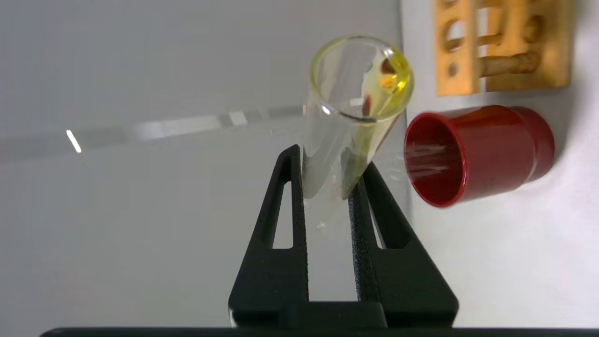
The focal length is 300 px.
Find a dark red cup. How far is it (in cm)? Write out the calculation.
Pixel: (479, 150)
Edges: (474, 107), (484, 196)
Apparent size = sqrt((484 - 474)**2 + (196 - 107)**2) = 90 px
Actual size ~ 7.1 cm
Distance = focal length * actual size / apparent size = 300 * 7.1 / 90 = 23.7 cm
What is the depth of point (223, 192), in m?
0.408
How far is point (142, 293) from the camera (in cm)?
41.7
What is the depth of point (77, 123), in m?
0.359
